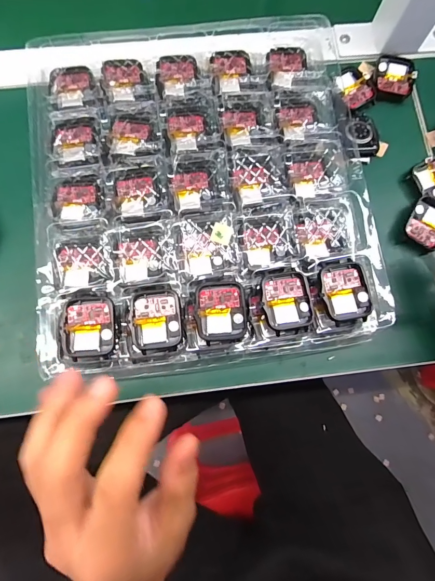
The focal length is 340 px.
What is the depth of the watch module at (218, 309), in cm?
25.7
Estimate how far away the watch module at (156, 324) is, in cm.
25.5
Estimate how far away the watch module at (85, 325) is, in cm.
25.2
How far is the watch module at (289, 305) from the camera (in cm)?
26.2
